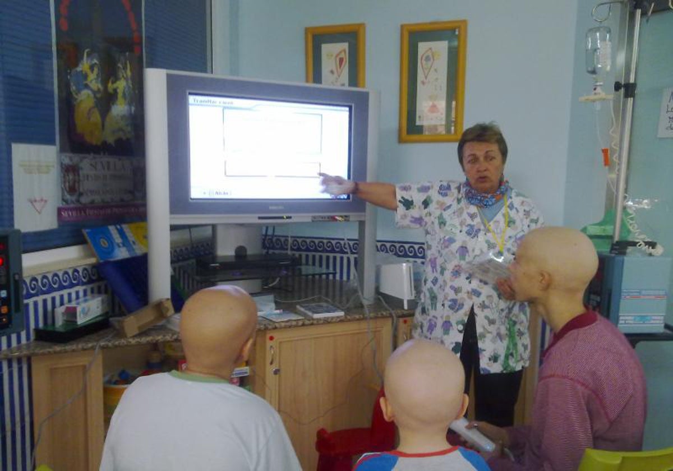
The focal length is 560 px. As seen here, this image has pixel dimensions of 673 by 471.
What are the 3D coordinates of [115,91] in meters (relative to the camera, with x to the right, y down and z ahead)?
(-0.85, -0.56, 2.16)

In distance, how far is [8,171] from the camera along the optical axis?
5.69ft

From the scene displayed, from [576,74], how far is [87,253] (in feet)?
7.24

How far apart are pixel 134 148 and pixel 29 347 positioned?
0.91 meters

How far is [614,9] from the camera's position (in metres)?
2.42

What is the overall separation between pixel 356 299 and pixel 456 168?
2.85 ft

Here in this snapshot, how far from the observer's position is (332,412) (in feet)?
7.25

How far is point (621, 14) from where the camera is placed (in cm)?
241

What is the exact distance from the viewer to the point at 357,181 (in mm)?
2295

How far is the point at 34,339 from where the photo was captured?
1787mm

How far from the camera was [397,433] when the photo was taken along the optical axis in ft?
7.20

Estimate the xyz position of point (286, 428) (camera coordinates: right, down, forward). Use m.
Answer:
(-0.19, 0.73, 2.12)

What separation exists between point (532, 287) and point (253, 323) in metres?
0.71

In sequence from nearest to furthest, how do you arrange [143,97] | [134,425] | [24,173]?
[134,425]
[24,173]
[143,97]

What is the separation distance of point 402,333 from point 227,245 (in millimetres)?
810

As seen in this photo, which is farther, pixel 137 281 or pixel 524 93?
pixel 524 93

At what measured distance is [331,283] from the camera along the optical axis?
2.73 meters

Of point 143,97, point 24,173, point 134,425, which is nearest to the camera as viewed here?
point 134,425

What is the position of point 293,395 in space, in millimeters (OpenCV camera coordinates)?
(-164, 604, 2117)

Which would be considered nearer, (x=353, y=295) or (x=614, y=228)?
(x=614, y=228)

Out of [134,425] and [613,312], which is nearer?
[134,425]

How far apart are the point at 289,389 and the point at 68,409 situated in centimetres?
75

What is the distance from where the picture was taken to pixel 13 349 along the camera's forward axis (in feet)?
5.60
